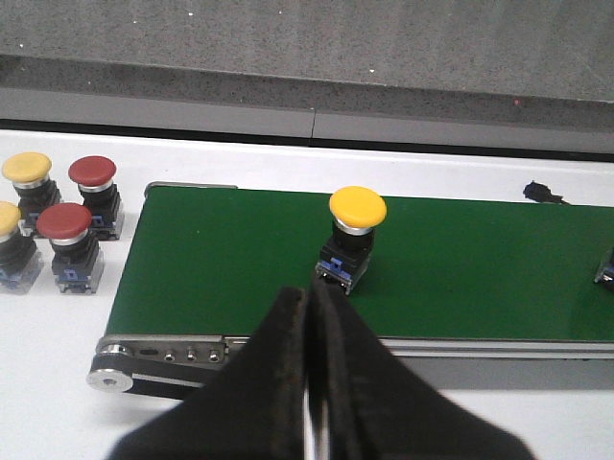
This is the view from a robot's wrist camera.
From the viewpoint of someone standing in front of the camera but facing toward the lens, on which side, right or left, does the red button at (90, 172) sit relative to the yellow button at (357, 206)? right
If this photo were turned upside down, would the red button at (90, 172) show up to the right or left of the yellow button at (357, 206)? right
